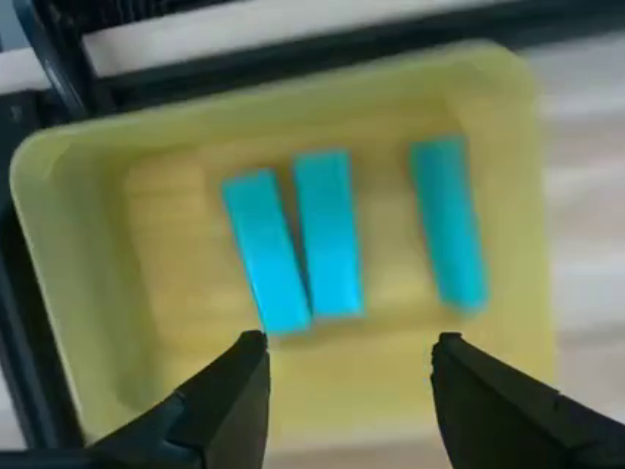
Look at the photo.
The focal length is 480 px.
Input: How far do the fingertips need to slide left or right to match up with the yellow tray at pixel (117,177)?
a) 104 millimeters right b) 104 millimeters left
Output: b
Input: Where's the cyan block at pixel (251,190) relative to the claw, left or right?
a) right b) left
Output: b
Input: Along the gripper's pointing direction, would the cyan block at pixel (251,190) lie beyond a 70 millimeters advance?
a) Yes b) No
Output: a
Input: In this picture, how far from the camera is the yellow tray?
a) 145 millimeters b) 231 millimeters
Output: b
